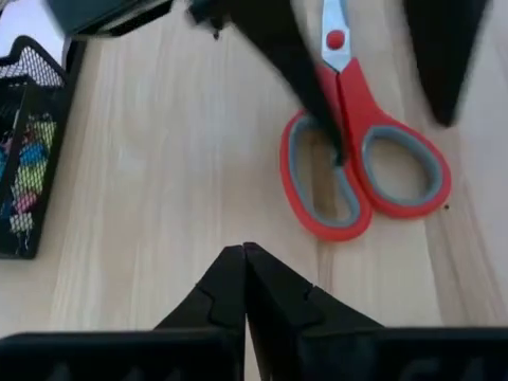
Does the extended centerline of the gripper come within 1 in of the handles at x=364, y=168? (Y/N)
N
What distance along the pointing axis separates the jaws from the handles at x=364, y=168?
Estimated 6.2 cm.
